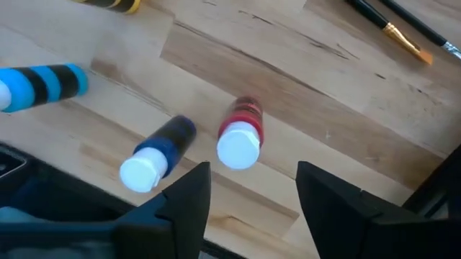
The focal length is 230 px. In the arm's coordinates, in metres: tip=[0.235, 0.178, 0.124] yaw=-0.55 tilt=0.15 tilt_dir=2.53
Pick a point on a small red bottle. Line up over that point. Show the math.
Small red bottle: at (240, 133)
Spot straight below the gripper: (260, 134)
Gap right in the image ~ -0.012 m
Gap up in the image ~ 0.004 m
Image right, in the arm's axes = (cos(yaw), sin(yaw)) = (cos(-0.55), sin(-0.55)) = (0.853, -0.523)
Image up, in the arm's axes = (-sin(yaw), cos(yaw)) = (0.523, 0.853)
Move = gap right * image right + gap up * image up = -0.012 * (0.853, -0.523) + 0.004 * (0.523, 0.853) = (-0.008, 0.010) m
New position = tip + move = (0.235, 0.178) + (-0.008, 0.010) = (0.227, 0.188) m
Distance to move = sqrt((-0.008)**2 + 0.010**2) = 0.013 m
Lined up already (within 0.02 m)? 0.013 < 0.02, so yes
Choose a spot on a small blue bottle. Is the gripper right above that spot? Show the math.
Small blue bottle: at (159, 152)
Spot straight below the gripper: (260, 134)
Gap right in the image ~ -0.076 m
Gap up in the image ~ -0.020 m
Image right, in the arm's axes = (cos(yaw), sin(yaw)) = (cos(-0.55), sin(-0.55)) = (0.853, -0.523)
Image up, in the arm's axes = (-sin(yaw), cos(yaw)) = (0.523, 0.853)
Move = gap right * image right + gap up * image up = -0.076 * (0.853, -0.523) + (-0.020) * (0.523, 0.853) = (-0.075, 0.023) m
New position = tip + move = (0.235, 0.178) + (-0.075, 0.023) = (0.160, 0.201) m
Distance to move = sqrt((-0.075)**2 + 0.023**2) = 0.078 m
Lined up (within 0.02 m)? 0.078 >= 0.02, so no
